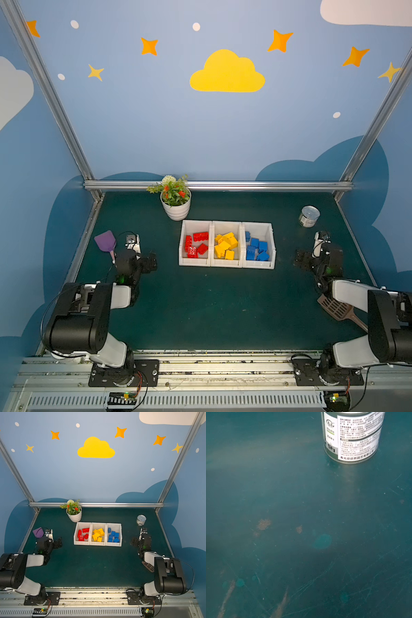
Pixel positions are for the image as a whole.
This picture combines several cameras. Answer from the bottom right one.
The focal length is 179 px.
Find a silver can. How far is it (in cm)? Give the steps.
Location: (353, 420)
Opposite edges: (322, 421), (383, 421)
Size in the image = 383 − 322 = 61 px
Actual size ≈ 6.9 cm
Distance = focal length × actual size ÷ size in the image = 179 × 6.9 ÷ 61 = 20.2 cm
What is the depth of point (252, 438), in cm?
26.8
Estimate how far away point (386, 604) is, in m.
0.153
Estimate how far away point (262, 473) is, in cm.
23.4
